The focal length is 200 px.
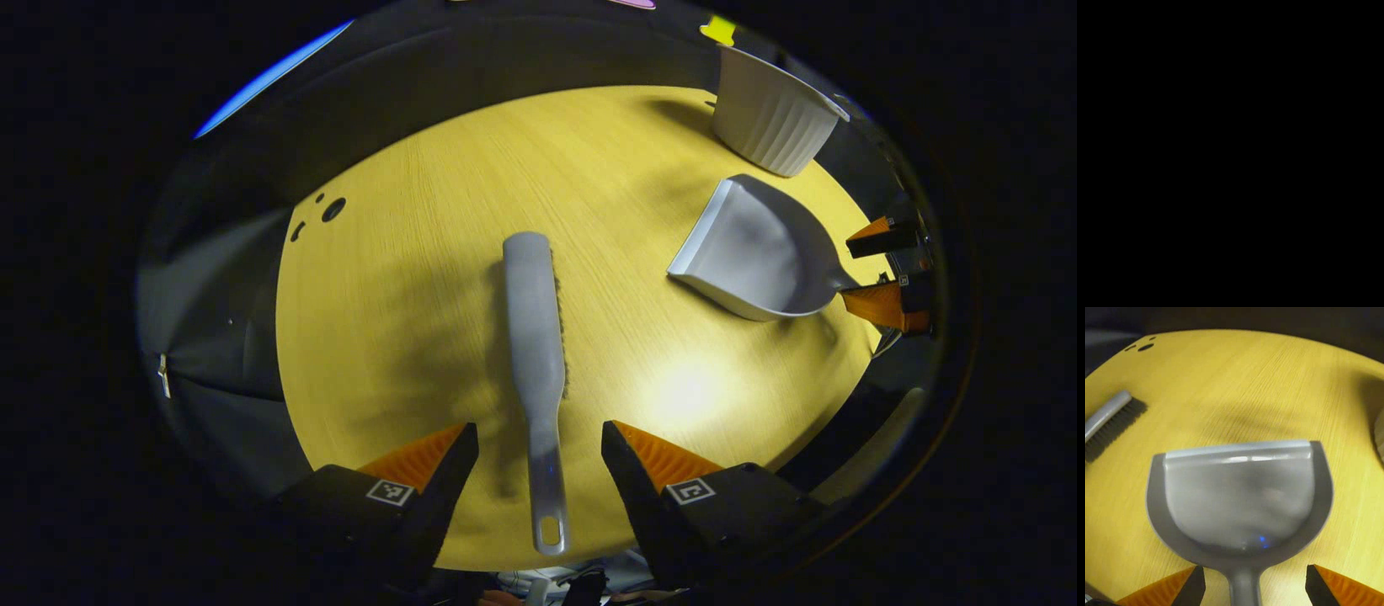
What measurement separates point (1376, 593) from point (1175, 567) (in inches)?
8.54

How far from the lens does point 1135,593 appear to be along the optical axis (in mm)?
81

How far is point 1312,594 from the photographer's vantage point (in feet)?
0.318

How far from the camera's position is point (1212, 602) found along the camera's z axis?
6.53 inches

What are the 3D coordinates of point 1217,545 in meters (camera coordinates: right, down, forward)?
(-0.020, 0.110, 0.199)

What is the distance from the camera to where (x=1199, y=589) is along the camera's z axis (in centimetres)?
11.5

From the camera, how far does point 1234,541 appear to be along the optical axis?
7.90 inches

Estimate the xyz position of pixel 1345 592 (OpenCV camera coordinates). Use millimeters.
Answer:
(63, 85, 74)

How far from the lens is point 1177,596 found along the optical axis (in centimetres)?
8.4

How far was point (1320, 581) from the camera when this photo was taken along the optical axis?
0.095 meters

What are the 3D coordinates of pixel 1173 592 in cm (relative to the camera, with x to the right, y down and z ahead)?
(-4.0, 8.9, 8.9)

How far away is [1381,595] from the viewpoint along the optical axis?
60 mm

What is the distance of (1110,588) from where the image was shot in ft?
0.605
